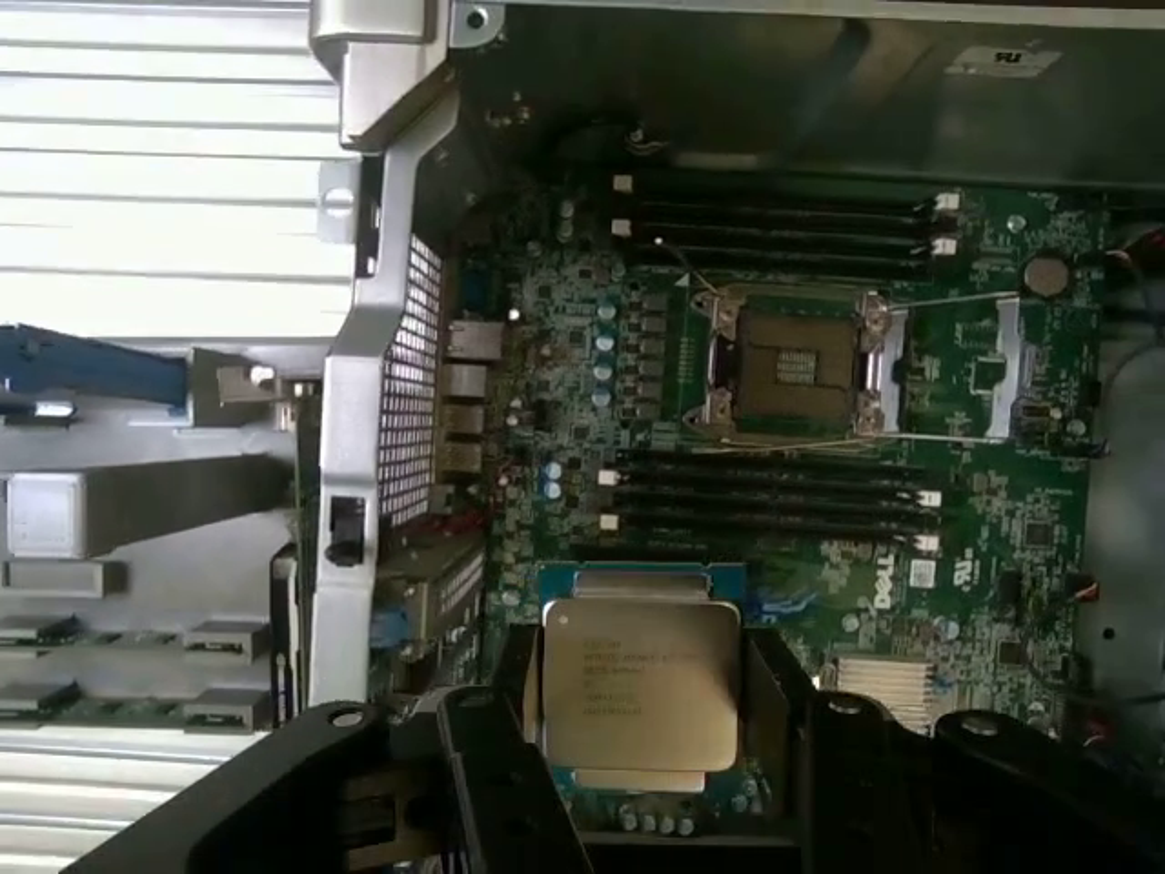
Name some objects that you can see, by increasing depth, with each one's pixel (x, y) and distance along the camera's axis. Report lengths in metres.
1. metal CPU socket: [628, 685], 0.136 m
2. grey metal connector: [477, 341], 0.322 m
3. green motherboard: [874, 401], 0.340 m
4. black memory slot: [774, 219], 0.342 m
5. black memory slot: [721, 235], 0.343 m
6. metal CPU socket: [785, 363], 0.344 m
7. black memory slot: [778, 505], 0.345 m
8. black memory slot: [703, 259], 0.345 m
9. black memory slot: [699, 481], 0.347 m
10. black memory slot: [634, 459], 0.347 m
11. black memory slot: [696, 525], 0.347 m
12. grey metal connector: [215, 641], 0.353 m
13. grey metal connector: [215, 709], 0.355 m
14. grey metal connector: [37, 567], 0.364 m

